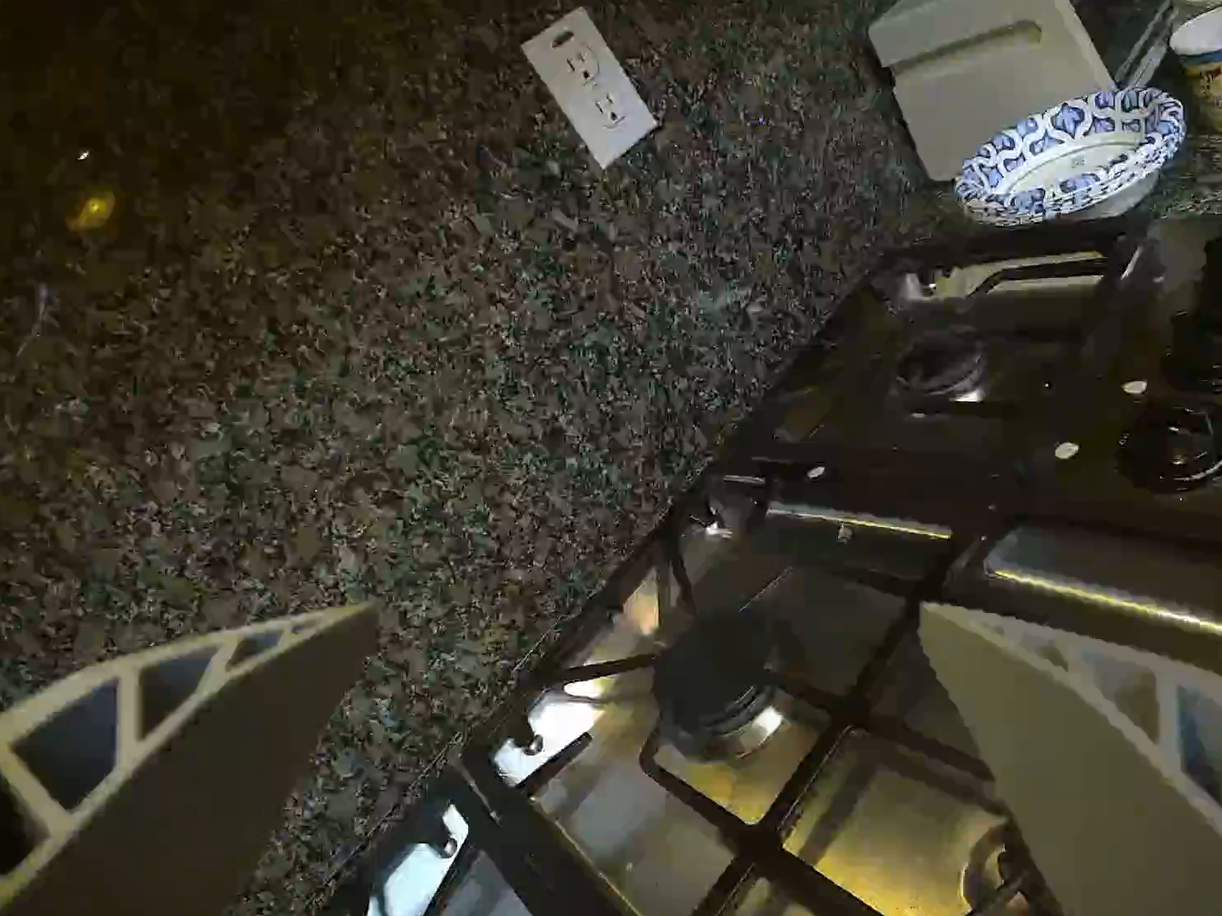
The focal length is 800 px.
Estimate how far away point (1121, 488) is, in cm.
40.2
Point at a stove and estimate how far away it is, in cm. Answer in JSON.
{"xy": [721, 894], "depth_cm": 34.0}
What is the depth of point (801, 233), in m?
0.76
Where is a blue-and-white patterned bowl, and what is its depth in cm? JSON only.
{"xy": [1102, 173], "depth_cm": 54.7}
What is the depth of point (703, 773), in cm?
41.7
